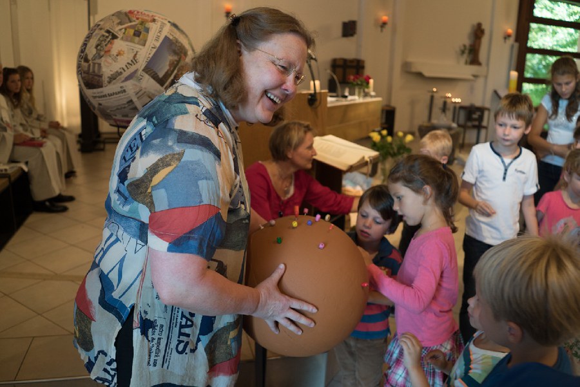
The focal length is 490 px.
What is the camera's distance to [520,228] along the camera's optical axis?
3.56 metres

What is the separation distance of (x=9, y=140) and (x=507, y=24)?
11.7 metres

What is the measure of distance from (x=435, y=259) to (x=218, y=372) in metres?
0.87

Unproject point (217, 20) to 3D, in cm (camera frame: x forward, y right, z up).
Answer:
(847, -124, 298)

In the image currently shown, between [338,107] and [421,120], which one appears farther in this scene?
[421,120]

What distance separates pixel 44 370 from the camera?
2455 millimetres

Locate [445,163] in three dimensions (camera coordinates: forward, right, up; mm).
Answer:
(2898, 915, 178)

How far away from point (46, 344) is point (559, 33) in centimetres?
1352

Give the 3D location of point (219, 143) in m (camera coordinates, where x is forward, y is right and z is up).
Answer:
(1.16, -0.17, 0.12)

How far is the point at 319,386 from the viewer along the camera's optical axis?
2.33 m

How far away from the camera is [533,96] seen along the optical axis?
12945mm

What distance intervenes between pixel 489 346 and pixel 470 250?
1.46 metres

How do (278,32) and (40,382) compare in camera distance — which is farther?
(40,382)

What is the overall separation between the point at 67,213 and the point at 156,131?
179 inches

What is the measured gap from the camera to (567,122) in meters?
3.35

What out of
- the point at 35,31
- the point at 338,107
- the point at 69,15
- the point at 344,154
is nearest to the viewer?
the point at 344,154

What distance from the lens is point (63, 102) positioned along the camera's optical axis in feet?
27.2

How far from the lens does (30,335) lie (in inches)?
111

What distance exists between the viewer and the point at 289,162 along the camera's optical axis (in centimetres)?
272

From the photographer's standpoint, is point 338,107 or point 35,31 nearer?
point 338,107

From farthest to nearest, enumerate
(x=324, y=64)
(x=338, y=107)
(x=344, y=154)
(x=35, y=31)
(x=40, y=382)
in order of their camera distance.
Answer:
(x=324, y=64), (x=35, y=31), (x=338, y=107), (x=344, y=154), (x=40, y=382)

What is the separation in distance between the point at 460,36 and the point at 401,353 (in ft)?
38.7

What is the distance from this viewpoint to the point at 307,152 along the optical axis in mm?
2711
